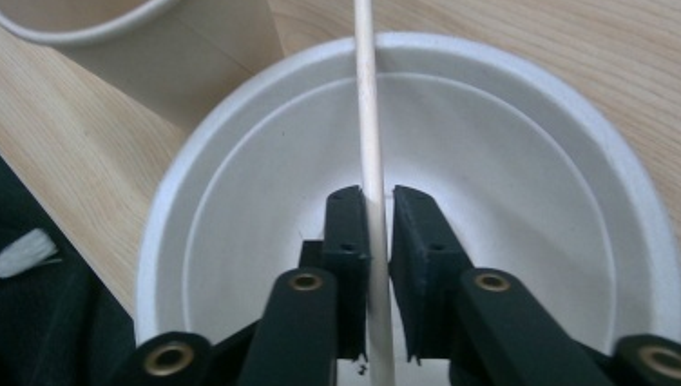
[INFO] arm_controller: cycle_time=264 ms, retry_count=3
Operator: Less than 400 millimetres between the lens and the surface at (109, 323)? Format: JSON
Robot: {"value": true}
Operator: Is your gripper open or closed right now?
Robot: Nearly closed, around a thin stick
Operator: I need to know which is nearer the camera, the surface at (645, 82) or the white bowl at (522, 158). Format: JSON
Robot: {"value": "white bowl at (522, 158)"}
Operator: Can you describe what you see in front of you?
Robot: I'm looking down at a pale bowl on a light wood-grain surface, with part of a cup at the upper left. My dark gripper fingers are over the bowl, with a thin, light-coloured stick between them. At the lower left, past the edge of the surface, there is something dark with a whitish object on it.
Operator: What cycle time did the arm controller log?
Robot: The arm controller logged a cycle time of 264 ms.
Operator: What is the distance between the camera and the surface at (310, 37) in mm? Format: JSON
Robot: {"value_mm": 186}
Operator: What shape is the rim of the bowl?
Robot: The rim of the bowl is round.
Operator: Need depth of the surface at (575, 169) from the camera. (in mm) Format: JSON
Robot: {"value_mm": 106}
